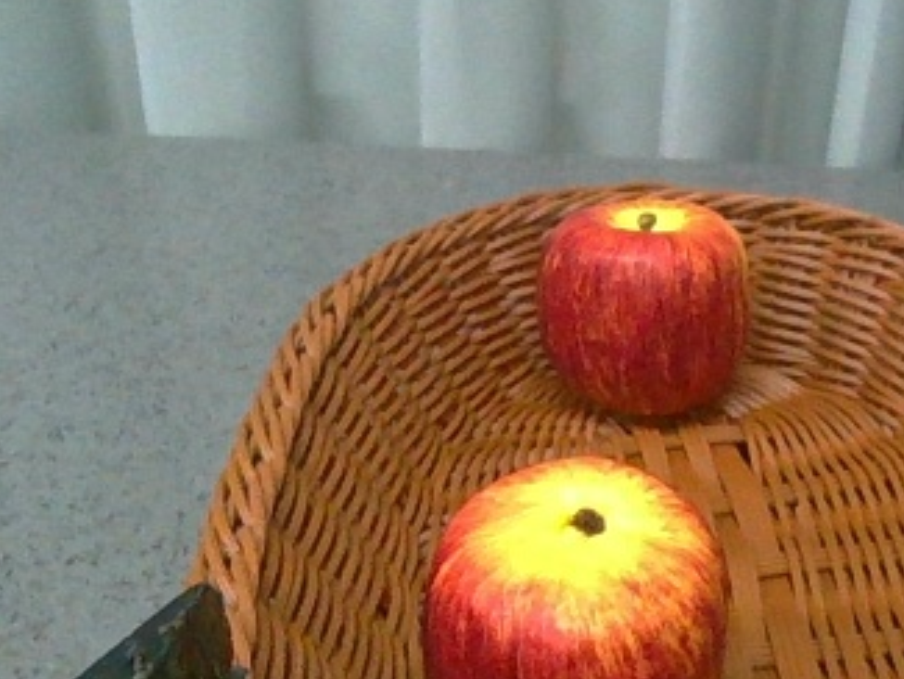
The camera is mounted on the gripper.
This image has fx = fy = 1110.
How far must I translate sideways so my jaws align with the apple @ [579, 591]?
Left: 0.009 m.
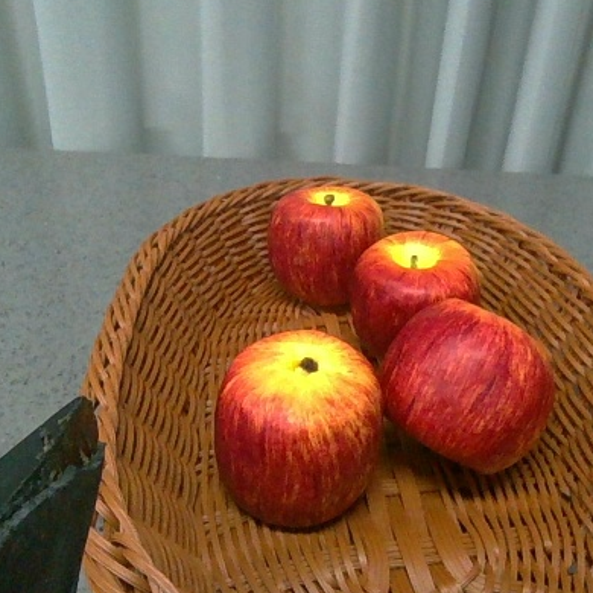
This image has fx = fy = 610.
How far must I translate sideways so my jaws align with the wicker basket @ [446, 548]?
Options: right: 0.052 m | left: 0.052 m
right: 0.052 m
